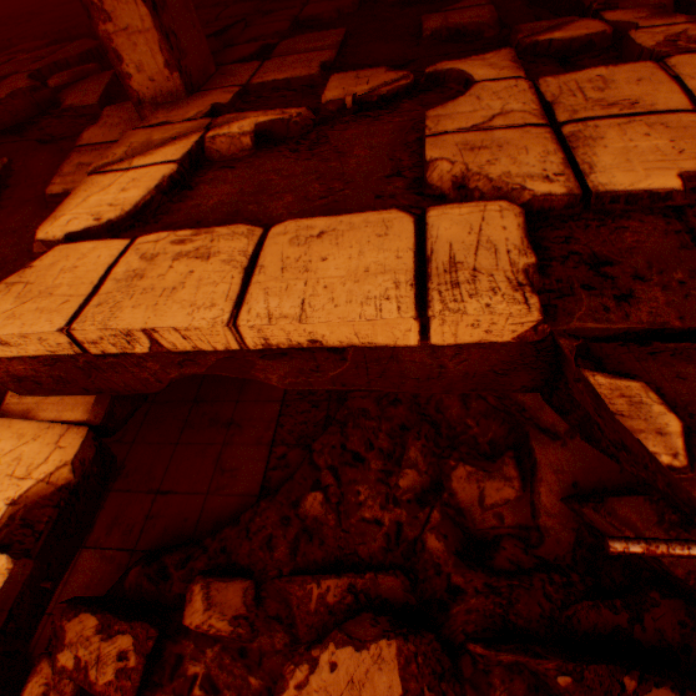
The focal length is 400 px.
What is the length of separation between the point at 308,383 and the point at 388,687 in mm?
1870

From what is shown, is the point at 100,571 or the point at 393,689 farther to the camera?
the point at 100,571

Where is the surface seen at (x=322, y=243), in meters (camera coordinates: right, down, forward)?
(-0.08, -0.35, 1.36)

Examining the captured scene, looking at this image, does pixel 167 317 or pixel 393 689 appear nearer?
pixel 167 317

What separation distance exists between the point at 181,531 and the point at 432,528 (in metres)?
2.46

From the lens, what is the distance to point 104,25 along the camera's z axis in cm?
244

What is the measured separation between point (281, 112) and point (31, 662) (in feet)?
15.3

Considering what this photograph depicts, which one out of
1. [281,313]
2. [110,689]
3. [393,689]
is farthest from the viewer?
[110,689]

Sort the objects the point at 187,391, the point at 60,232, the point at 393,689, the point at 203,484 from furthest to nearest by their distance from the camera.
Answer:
the point at 187,391
the point at 203,484
the point at 393,689
the point at 60,232

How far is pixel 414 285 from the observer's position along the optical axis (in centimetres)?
118

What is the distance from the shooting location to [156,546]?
381 centimetres

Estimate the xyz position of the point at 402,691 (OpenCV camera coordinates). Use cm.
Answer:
(29, 182, 204)

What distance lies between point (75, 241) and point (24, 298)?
42 cm

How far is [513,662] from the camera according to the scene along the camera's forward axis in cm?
212

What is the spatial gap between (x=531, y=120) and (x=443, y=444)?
8.33 ft

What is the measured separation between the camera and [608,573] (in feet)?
8.52

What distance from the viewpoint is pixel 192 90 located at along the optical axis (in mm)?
2723

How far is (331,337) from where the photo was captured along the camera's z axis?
1.18 meters

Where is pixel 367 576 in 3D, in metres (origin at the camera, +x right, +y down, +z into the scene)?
(0.14, 1.67, 2.84)

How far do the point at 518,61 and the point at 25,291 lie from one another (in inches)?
110

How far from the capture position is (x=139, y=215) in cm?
184

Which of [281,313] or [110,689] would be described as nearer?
[281,313]

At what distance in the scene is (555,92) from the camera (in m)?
1.86
